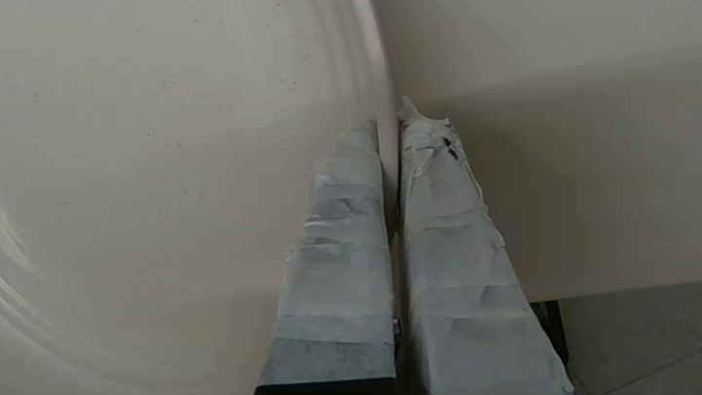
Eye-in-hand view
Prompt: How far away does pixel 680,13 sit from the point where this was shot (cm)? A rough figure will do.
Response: 15cm.

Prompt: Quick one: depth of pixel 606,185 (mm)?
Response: 169mm.

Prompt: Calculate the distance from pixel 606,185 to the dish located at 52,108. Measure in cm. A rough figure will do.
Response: 17cm.

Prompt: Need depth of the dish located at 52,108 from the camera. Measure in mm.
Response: 190mm.

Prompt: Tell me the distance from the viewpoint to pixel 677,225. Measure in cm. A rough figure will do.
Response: 17cm.

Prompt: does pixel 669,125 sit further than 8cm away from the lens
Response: Yes.

